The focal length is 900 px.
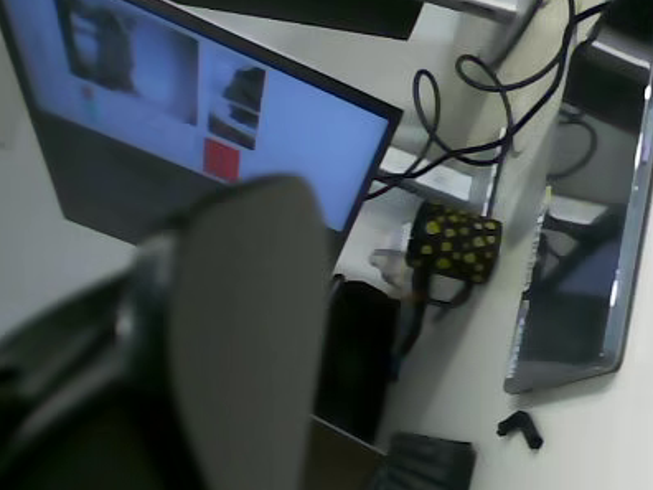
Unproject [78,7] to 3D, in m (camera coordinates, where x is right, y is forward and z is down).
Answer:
(-0.226, 1.009, -0.231)

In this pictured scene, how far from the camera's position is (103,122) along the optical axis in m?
1.20

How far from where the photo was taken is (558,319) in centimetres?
69.4

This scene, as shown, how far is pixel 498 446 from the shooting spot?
0.85 metres

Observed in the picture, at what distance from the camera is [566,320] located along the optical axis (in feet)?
2.20

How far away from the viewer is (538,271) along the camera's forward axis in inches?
31.09

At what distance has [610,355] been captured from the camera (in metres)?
0.57

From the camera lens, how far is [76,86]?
114.5cm

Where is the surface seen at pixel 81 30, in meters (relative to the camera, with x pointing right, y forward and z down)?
(-0.231, 1.041, -0.215)

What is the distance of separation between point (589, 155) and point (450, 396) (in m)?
0.46

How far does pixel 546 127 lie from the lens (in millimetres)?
989

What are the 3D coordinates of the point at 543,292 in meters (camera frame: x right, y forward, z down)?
(0.185, 0.760, 0.040)

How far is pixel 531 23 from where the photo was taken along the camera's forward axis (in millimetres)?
1239
